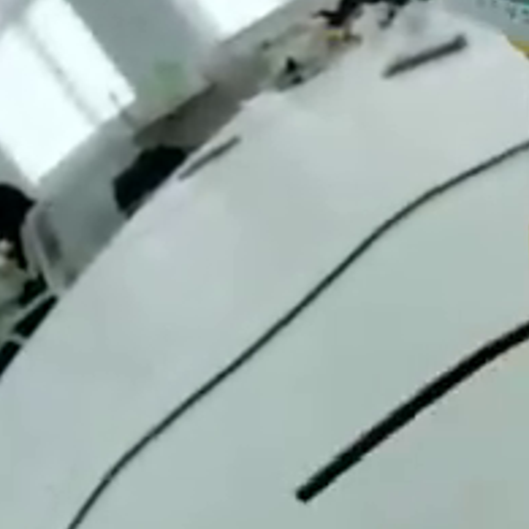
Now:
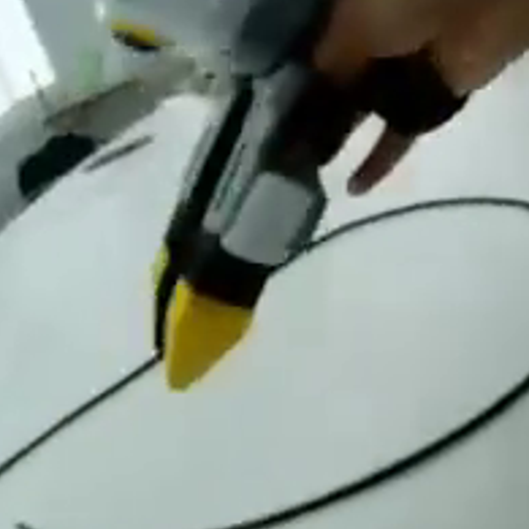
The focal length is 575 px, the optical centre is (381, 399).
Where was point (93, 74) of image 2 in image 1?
[173, 86]
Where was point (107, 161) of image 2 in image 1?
[199, 166]
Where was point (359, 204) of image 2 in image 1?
[443, 169]
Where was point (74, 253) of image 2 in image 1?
[180, 255]
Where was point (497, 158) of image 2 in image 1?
out of view
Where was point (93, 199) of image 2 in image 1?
[190, 203]
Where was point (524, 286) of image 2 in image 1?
out of view
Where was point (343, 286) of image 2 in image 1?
[435, 249]
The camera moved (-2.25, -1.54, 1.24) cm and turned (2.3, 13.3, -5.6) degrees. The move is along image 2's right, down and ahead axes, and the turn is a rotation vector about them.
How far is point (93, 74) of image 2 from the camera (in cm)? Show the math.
In image 1: (173, 86)
Lens distortion: too large to triangulate
Depth ≈ 216.2 cm
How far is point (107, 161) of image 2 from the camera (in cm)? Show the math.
In image 1: (199, 166)
Lens distortion: too large to triangulate
Depth ≈ 107.5 cm
